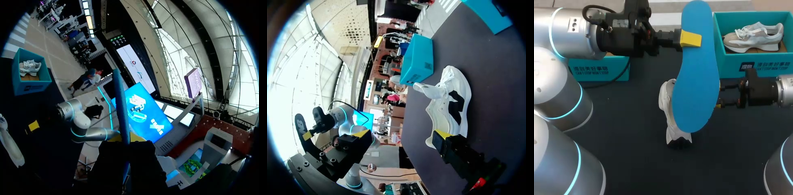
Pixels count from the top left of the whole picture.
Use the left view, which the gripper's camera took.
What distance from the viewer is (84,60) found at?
18.734 feet

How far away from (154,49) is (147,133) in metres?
5.678

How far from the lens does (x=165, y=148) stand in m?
2.132

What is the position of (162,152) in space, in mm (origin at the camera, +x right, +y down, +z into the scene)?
(1004, 1601, 2077)

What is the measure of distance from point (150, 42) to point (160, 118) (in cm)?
553.0

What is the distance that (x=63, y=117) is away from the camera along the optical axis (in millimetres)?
308

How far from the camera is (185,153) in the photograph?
4.937 feet

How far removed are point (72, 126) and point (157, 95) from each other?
21.588ft

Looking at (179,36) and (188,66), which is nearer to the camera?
(179,36)

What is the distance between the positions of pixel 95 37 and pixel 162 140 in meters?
8.079

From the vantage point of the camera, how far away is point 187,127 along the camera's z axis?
2.149m

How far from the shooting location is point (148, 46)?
195.60 inches

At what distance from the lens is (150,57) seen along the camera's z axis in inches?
210.71

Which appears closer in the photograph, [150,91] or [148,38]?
[148,38]

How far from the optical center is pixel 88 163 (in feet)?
4.271

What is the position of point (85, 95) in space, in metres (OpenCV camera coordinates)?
(-2.113, -0.210, 3.828)

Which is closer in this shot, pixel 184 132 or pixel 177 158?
pixel 177 158

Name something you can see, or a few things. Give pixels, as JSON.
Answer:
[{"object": "insole", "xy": [120, 105]}]
